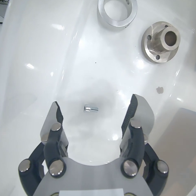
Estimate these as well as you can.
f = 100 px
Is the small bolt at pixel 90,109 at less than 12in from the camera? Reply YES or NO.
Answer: YES
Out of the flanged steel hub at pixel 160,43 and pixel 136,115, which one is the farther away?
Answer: the flanged steel hub at pixel 160,43
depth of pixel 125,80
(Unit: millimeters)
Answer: ~159mm
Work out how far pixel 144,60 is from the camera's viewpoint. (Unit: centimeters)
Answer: ~15.4cm
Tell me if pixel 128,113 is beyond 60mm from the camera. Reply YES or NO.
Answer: YES
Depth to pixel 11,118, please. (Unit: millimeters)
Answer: ~151mm
